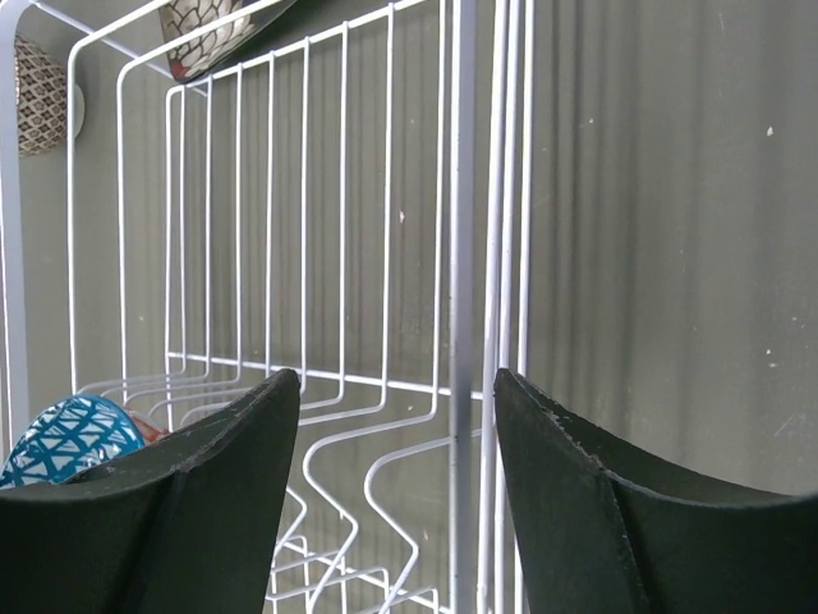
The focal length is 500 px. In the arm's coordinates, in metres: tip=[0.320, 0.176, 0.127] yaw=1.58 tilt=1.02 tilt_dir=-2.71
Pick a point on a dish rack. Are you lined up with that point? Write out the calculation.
Dish rack: at (316, 197)
Where the gripper would land if lowered straight down: (525, 356)
Offset right in the image ≈ -0.134 m
Offset up in the image ≈ 0.093 m
Image right, in the arm's axes = (cos(yaw), sin(yaw)) = (cos(1.58), sin(1.58)) = (-0.009, 1.000)
Image up, in the arm's axes = (-sin(yaw), cos(yaw)) = (-1.000, -0.009)
Move = offset right · image right + offset up · image up = -0.134 · (-0.009, 1.000) + 0.093 · (-1.000, -0.009) = (-0.092, -0.135) m
Goal = tip + move = (0.320, 0.176) + (-0.092, -0.135) = (0.228, 0.041) m
Distance to move = √((-0.092)² + (-0.135)²) = 0.163 m
Lined up (within 0.02 m)? 0.163 ≥ 0.02, so no
